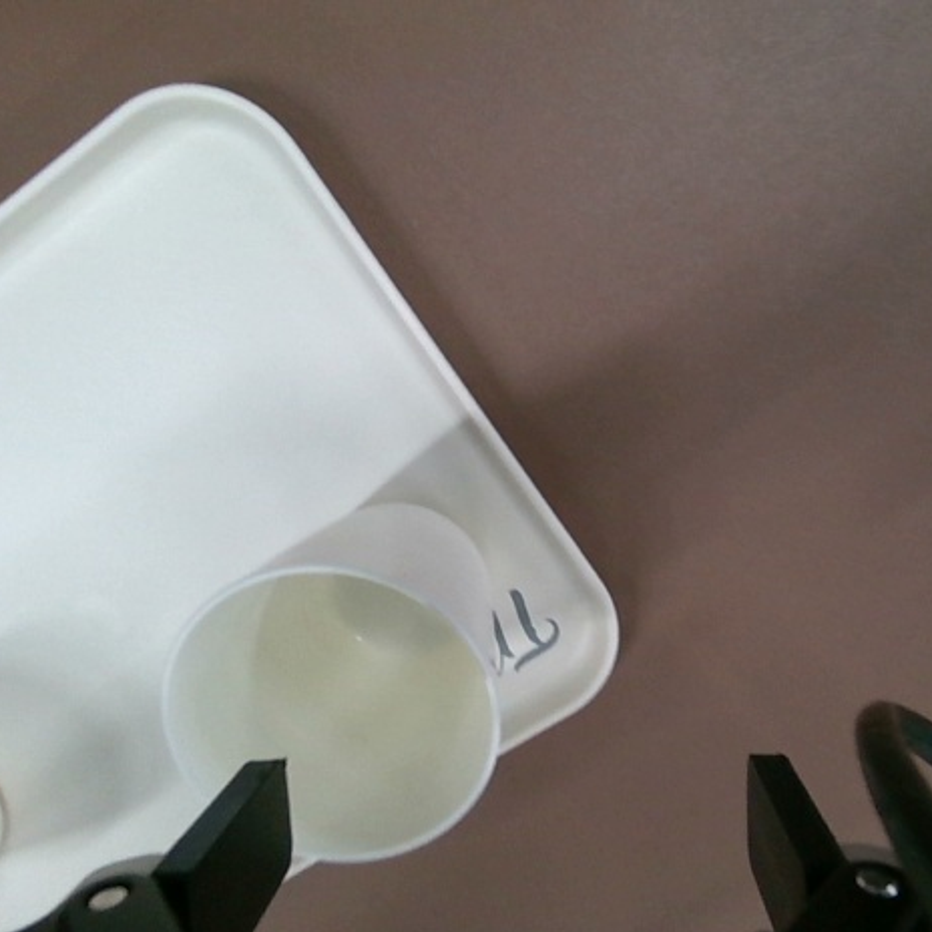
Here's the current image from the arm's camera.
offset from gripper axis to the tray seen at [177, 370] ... Left: 11.1 cm, then up: 8.6 cm
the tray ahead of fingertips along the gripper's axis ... 8.9 cm
